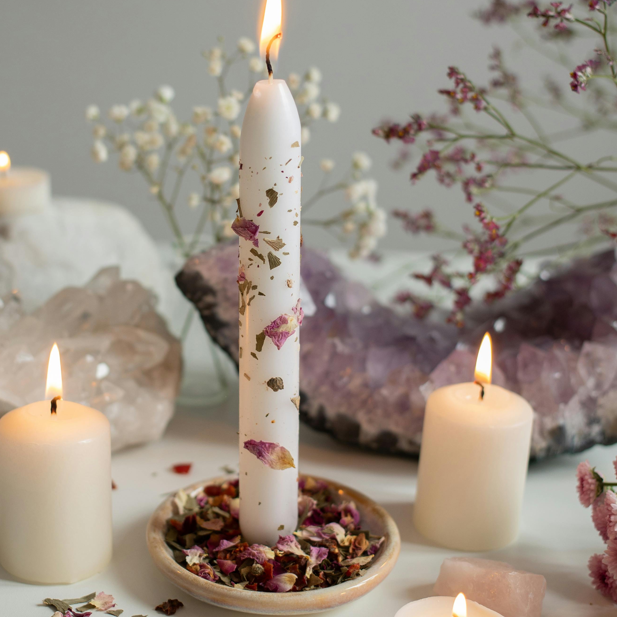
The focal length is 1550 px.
Query: wondering how long the ceramic dish is
[A] 2.5 centimetres
[B] 7.9 centimetres
[C] 4.4 centimetres
Result: B
Query: Which one is more in the foreground, the white pillar candle @ (x=268, y=295) or the white rock @ (x=29, y=255)?
[A] the white pillar candle
[B] the white rock
Result: A
